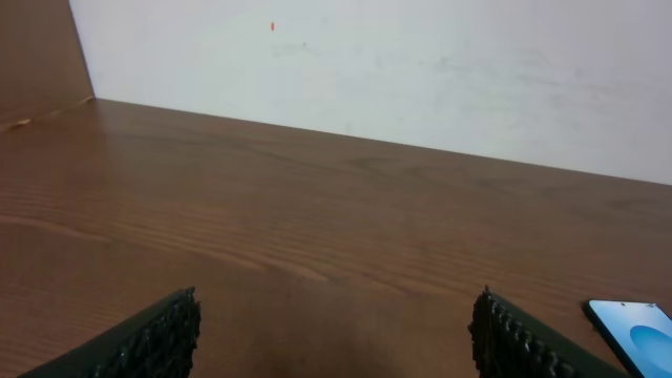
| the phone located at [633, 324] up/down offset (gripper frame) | down: 6.7 inches |
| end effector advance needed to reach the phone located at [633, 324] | 5.8 inches |
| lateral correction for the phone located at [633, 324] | right |
